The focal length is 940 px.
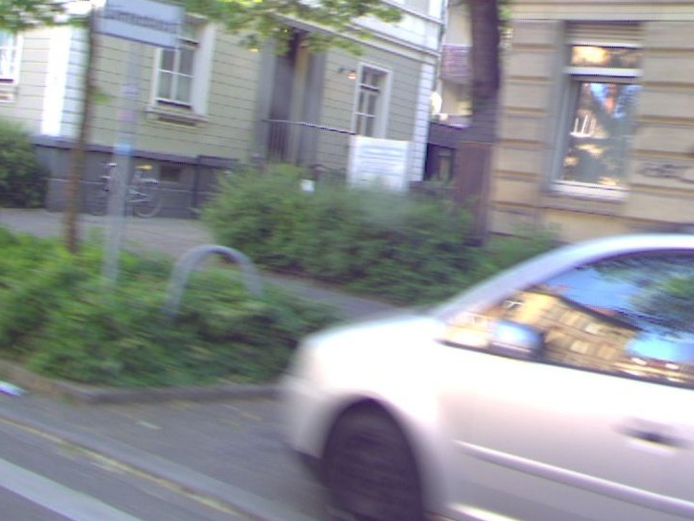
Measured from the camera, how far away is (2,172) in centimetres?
1694

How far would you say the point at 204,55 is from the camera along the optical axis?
20.0 m

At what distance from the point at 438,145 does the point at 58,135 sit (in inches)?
609

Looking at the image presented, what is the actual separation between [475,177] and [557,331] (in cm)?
814

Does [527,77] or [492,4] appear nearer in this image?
[527,77]

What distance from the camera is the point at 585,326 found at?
12.4 ft

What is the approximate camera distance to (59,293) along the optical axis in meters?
7.07

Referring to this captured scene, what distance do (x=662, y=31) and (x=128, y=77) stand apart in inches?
445

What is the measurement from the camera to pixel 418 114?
84.0ft

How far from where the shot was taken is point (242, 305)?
710cm

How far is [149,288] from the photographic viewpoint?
23.9 ft

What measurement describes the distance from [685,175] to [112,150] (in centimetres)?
1171

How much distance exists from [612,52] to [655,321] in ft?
23.9

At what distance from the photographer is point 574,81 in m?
11.5

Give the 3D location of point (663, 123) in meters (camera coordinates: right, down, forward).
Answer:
(3.64, -1.51, 10.39)

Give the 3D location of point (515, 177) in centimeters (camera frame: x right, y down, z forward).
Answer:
(213, -101, 1162)

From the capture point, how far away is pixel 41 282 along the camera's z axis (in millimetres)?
7220

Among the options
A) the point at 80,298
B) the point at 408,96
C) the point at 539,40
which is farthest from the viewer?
the point at 408,96

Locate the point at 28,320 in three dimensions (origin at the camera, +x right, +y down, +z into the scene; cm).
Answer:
(-212, 38, 685)

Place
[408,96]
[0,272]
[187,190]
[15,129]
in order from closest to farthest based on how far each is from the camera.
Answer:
[0,272] < [15,129] < [187,190] < [408,96]

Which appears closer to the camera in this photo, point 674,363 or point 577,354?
point 577,354

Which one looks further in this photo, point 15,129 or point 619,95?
point 15,129

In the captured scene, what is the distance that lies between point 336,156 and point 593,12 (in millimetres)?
12818
